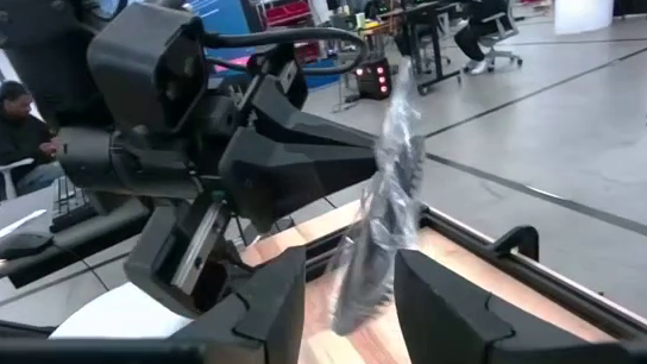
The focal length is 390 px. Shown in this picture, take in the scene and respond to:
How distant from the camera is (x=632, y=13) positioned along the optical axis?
5385mm

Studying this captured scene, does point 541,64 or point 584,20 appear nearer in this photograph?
point 541,64

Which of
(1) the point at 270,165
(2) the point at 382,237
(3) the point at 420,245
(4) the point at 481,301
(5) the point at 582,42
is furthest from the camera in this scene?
(5) the point at 582,42

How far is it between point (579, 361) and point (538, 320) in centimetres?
2.5

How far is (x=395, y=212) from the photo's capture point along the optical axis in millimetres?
152

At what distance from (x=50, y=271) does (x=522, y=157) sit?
2.791 meters

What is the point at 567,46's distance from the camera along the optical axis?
5.136 m

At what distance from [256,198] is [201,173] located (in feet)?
0.103

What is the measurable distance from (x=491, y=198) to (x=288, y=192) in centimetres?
238.4

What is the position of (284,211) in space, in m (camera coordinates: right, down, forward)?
(-0.021, 0.016, 0.213)

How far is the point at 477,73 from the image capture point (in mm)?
5010

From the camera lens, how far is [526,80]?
425.2 centimetres

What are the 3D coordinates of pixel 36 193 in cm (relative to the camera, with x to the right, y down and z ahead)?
(-86.8, 3.4, 113.2)

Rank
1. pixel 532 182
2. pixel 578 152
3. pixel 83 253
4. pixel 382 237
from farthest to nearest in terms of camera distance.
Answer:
1. pixel 578 152
2. pixel 532 182
3. pixel 83 253
4. pixel 382 237

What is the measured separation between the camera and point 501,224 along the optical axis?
6.864 feet

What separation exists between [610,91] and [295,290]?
4.310m

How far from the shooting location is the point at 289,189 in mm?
205

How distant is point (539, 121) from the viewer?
3219mm

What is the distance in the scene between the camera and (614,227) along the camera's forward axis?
185.3cm

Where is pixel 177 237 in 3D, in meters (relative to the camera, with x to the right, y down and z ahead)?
(-0.065, 0.025, 0.170)

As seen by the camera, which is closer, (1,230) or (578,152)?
(1,230)

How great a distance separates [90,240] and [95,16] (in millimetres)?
724

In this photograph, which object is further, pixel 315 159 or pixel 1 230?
pixel 1 230
